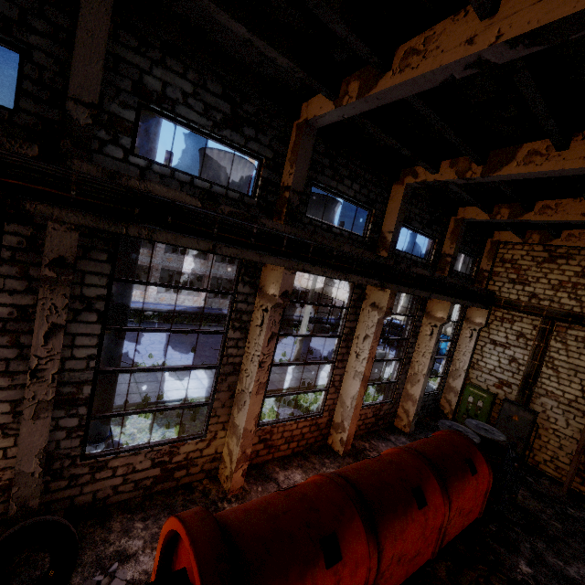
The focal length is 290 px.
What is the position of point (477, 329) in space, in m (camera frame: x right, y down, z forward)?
(9.87, 1.97, 15.60)

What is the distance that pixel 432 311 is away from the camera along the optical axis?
13266mm

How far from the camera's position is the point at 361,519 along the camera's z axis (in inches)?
228

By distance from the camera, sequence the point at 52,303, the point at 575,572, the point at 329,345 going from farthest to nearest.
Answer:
the point at 329,345, the point at 575,572, the point at 52,303

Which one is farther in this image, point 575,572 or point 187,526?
point 575,572

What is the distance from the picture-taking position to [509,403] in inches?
553

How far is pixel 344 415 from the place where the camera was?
10.9 m

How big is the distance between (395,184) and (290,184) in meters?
4.78

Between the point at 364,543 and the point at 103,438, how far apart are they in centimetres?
664

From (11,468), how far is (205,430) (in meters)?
3.91

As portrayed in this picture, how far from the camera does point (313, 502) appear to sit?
5.75 m

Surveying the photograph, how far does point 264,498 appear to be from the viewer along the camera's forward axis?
577 cm

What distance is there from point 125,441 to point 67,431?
432 centimetres

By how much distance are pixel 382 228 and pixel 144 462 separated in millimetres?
10030

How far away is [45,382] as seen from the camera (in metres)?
5.07

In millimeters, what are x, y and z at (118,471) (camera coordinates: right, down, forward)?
(-4132, 4241, 6941)

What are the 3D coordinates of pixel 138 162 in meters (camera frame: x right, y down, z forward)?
(-3.08, -2.60, 5.84)

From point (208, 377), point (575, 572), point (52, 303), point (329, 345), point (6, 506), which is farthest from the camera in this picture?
point (329, 345)

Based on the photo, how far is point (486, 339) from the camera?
51.1 feet

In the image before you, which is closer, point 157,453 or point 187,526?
point 187,526

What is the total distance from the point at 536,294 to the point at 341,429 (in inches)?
457

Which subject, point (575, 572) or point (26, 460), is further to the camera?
point (575, 572)

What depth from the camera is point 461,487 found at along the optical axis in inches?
319
